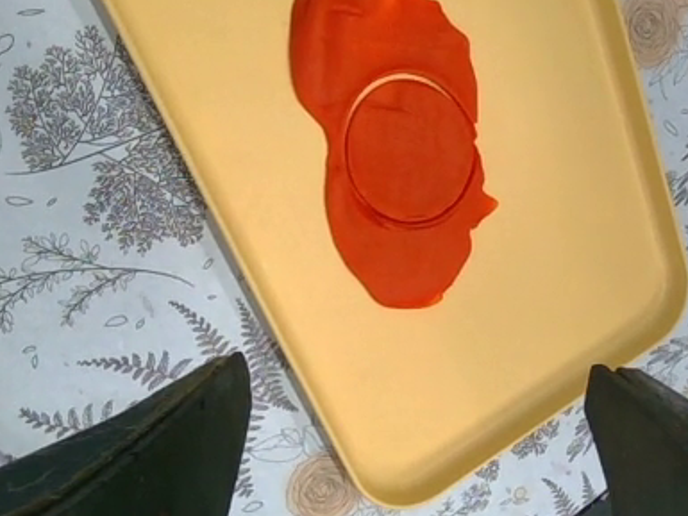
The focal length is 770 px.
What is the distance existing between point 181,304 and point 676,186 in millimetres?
276

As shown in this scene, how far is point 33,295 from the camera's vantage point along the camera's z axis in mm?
314

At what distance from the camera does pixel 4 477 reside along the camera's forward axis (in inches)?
3.64

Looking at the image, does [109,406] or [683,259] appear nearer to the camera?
[109,406]

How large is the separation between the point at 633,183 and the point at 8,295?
12.02 inches

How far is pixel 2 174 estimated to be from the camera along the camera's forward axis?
0.303m

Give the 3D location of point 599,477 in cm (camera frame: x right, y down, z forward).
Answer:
(15.2, 13.0, 43.5)

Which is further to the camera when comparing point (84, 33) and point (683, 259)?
point (683, 259)

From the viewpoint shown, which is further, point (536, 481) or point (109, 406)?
point (536, 481)

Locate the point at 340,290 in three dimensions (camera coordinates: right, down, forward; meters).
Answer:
(0.000, 0.015, 0.355)

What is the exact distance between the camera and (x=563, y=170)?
1.268 feet

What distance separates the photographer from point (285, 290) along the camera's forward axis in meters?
0.345

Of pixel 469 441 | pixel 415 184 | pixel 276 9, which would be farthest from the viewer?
pixel 469 441

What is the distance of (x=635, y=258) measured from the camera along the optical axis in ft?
1.354

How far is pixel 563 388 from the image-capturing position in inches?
16.10

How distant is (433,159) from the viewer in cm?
35.7

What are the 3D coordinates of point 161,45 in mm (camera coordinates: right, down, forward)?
(-69, -82, 311)

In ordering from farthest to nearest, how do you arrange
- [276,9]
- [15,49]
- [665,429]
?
[276,9]
[15,49]
[665,429]

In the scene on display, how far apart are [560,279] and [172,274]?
7.76 inches

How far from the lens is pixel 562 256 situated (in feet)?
1.296

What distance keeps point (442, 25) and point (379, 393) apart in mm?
174

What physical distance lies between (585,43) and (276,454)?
25.1cm
